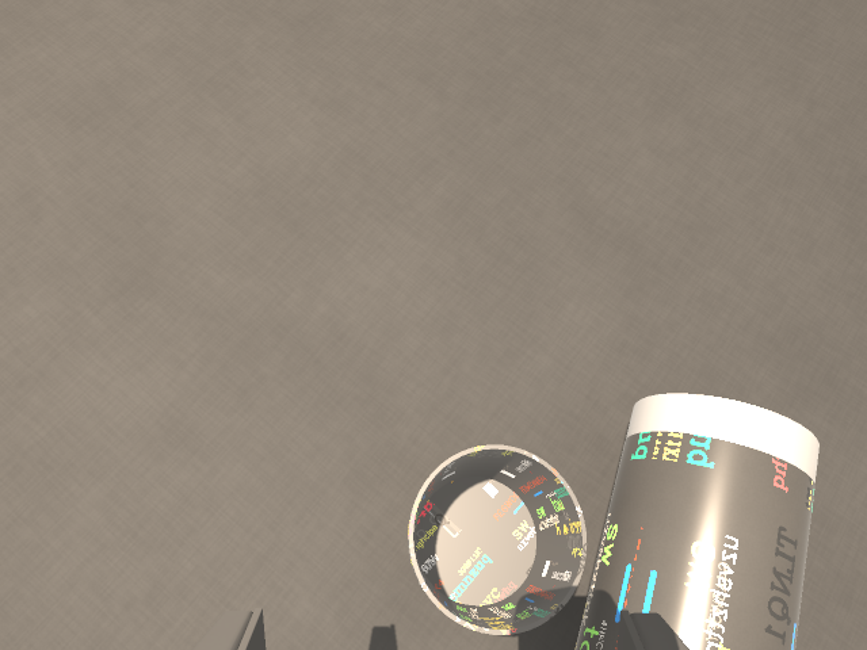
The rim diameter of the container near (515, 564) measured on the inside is 5.6 cm.
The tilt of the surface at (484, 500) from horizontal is 0°.
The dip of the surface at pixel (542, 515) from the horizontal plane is 83°.
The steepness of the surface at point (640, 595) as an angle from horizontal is 52°.
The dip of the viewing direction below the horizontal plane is 69°.
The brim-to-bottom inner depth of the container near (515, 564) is 4.8 cm.
